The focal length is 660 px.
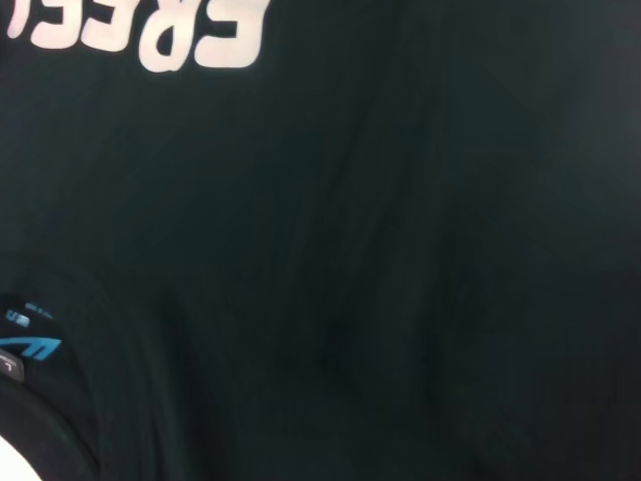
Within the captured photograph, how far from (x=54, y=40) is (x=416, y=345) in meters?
0.25

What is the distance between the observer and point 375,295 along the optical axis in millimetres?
234

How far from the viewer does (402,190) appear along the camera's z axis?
0.23m

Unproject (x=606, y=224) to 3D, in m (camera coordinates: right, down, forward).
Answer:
(0.086, -0.005, 0.199)

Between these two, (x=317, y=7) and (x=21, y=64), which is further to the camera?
(x=21, y=64)

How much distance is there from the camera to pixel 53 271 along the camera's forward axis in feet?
1.03

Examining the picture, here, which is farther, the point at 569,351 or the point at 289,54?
the point at 289,54

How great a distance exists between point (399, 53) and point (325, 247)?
0.251 feet

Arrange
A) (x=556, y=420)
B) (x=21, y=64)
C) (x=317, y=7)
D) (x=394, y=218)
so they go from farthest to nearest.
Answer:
(x=21, y=64) → (x=317, y=7) → (x=394, y=218) → (x=556, y=420)

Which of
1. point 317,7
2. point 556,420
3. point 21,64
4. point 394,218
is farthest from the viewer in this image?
point 21,64

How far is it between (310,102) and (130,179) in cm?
9.5

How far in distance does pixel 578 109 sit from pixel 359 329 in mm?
103

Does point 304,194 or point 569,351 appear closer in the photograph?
point 569,351

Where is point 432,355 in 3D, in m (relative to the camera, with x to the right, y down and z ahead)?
(0.038, 0.039, 0.220)

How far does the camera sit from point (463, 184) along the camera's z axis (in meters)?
0.22

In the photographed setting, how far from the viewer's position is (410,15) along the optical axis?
24.6 cm

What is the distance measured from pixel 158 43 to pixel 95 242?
97 mm

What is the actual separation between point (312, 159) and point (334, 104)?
0.02 metres

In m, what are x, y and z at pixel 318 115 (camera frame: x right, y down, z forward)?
(-0.001, -0.049, 0.258)

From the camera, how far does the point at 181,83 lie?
0.977ft

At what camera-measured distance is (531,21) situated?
8.69 inches

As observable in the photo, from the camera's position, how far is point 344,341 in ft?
0.78

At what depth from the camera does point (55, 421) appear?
0.972ft
